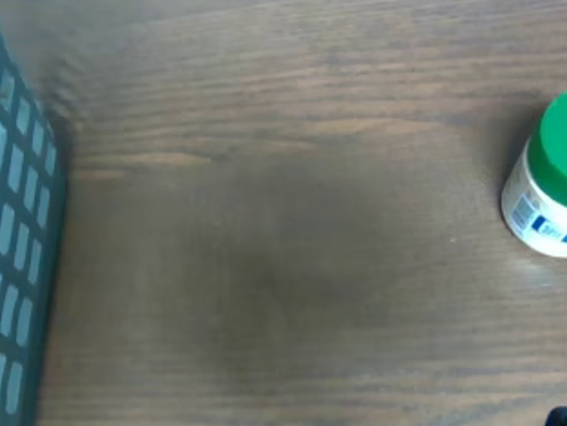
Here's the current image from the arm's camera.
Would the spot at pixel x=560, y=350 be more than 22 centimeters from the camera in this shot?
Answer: Yes.
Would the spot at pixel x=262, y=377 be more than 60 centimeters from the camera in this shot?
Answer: No.
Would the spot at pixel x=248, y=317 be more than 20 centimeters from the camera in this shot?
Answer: Yes.
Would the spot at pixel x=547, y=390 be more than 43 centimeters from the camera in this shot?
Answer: No.
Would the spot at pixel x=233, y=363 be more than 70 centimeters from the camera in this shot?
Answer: No.
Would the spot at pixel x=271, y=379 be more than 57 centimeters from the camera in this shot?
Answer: No.
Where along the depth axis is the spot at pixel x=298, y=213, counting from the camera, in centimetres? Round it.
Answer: Approximately 39 centimeters.
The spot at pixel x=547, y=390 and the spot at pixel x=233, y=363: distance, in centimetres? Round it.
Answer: Approximately 18 centimeters.
